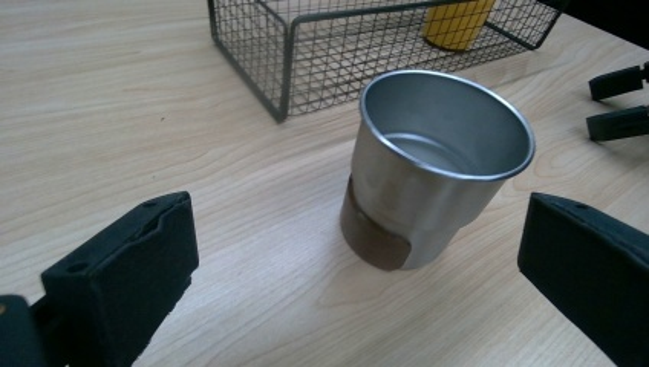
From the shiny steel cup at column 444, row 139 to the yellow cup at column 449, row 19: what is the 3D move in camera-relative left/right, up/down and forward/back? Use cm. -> right 5.6, up 14.2 and forward 14.0
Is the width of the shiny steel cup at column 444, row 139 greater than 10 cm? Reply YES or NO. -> NO
